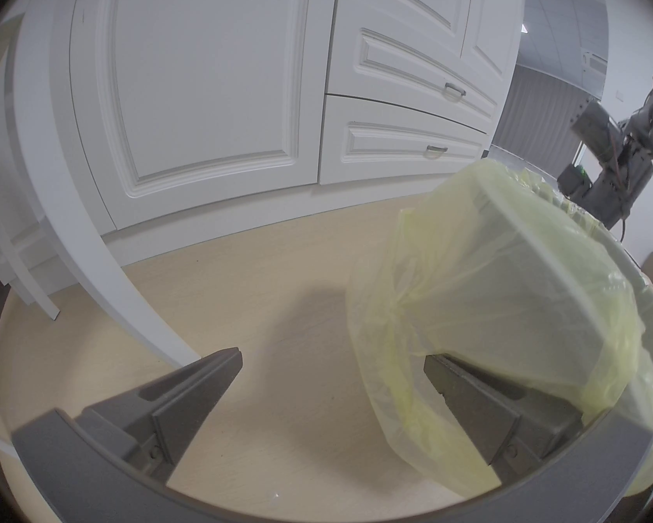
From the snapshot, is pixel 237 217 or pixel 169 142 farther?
pixel 237 217

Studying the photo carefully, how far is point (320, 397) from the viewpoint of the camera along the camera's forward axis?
0.210 metres

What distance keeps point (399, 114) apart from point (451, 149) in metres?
0.308

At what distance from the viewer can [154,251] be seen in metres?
0.328

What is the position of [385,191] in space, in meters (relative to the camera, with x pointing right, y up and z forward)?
(0.169, 0.203, 0.548)

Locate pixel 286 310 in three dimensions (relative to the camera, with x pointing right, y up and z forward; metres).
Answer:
(-0.060, -0.073, 0.292)

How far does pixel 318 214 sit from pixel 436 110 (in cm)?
43.2

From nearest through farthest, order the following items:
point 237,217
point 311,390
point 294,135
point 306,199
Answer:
point 311,390
point 294,135
point 237,217
point 306,199

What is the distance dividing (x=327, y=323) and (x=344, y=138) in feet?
1.157

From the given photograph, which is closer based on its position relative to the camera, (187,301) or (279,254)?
(187,301)

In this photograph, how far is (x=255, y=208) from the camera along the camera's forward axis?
392 mm

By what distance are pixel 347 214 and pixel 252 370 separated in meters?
0.396

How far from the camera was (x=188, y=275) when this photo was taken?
31.7cm

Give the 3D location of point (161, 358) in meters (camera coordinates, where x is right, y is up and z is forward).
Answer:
(-0.168, -0.100, 0.160)

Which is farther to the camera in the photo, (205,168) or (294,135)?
(294,135)

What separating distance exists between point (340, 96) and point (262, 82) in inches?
5.75

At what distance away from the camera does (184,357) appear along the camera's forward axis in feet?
0.606

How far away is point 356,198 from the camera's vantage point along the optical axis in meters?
0.513

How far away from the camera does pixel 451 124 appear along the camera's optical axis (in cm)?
47.3

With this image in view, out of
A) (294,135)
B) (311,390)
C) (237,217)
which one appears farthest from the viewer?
(237,217)

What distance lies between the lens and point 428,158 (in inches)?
20.95

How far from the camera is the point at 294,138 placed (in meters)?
0.325

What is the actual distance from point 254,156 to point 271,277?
0.212 meters
